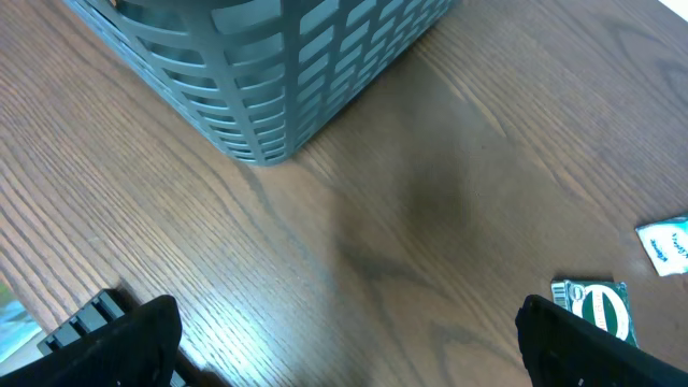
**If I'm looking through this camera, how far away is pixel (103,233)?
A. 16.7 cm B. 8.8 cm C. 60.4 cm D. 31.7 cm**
D.

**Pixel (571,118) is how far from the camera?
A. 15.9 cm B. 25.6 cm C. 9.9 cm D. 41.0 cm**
D.

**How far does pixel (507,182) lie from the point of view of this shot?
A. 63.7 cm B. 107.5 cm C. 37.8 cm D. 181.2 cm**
C.

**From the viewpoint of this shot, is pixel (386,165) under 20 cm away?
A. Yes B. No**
B.

